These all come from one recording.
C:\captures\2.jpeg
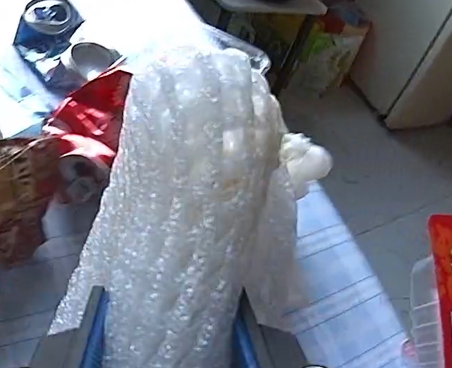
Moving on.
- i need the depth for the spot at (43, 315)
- Around 241 millimetres.
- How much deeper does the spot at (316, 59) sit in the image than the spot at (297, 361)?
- Around 1456 millimetres.
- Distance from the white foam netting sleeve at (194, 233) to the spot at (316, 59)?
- Around 1549 millimetres.
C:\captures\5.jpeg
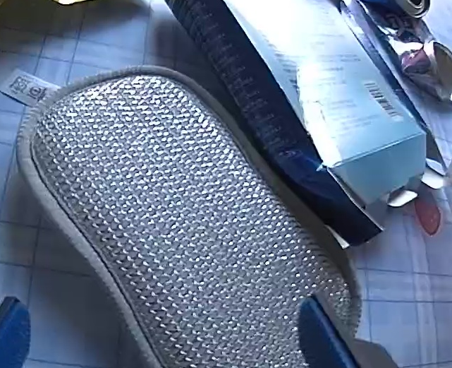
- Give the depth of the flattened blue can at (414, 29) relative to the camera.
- Around 326 millimetres.
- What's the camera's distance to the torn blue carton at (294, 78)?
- Around 202 millimetres.
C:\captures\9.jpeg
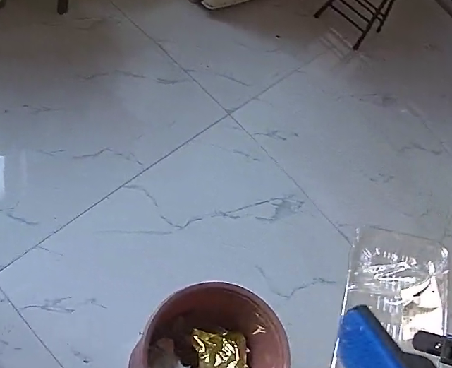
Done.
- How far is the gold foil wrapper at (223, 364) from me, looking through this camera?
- Around 750 millimetres.
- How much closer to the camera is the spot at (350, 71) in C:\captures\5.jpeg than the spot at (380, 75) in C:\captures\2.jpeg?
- 1422 millimetres.
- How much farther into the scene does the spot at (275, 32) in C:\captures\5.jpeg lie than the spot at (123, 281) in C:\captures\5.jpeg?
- Around 73 millimetres.
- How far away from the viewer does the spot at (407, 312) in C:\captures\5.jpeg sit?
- Around 207 millimetres.
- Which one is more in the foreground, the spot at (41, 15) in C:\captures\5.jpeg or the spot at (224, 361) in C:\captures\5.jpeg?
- The spot at (224, 361) in C:\captures\5.jpeg.
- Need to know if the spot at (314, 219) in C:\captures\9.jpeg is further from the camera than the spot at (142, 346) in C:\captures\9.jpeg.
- Yes.
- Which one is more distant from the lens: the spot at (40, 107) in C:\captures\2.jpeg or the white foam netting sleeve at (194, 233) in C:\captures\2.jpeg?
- The spot at (40, 107) in C:\captures\2.jpeg.
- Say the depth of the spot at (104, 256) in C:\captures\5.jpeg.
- Around 142 millimetres.
